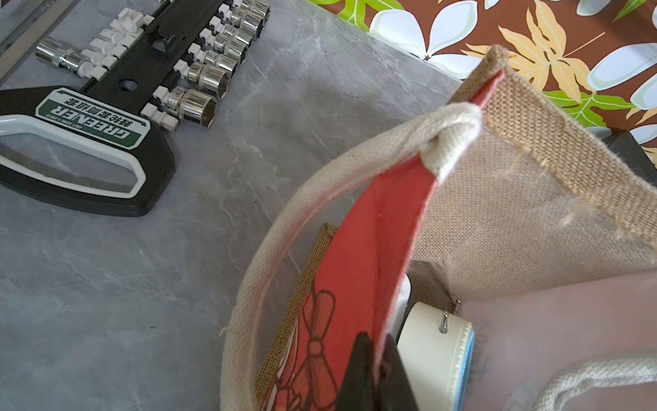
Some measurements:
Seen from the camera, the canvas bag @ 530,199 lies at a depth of 7 in.
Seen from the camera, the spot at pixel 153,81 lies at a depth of 12 in.
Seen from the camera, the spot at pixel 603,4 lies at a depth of 15 in.
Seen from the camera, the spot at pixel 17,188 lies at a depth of 10 in.
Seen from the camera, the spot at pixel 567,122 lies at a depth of 5 in.
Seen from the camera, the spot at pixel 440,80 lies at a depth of 19 in.
